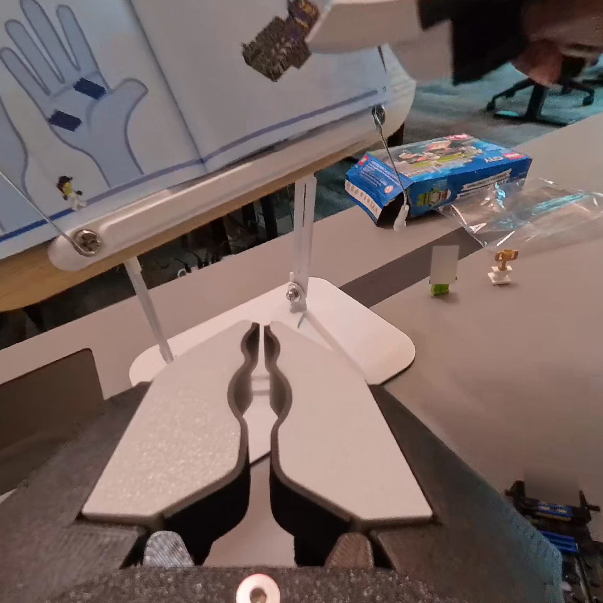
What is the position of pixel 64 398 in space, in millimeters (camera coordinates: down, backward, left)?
(92, -301, 221)

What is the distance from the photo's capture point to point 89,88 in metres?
0.160

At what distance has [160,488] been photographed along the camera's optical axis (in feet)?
0.198

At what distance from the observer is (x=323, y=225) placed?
1.722 ft

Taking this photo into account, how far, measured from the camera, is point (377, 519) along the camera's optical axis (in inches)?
2.36

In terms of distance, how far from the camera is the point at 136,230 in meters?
0.162

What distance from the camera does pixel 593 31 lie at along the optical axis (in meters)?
0.194

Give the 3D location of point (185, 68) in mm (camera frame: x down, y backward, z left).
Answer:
(-108, -183, 57)

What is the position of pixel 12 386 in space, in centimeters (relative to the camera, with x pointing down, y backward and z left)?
(8.6, -31.9, 28.8)

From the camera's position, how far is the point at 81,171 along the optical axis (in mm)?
157

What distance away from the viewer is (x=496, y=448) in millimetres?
240

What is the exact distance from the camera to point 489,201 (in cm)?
47.9
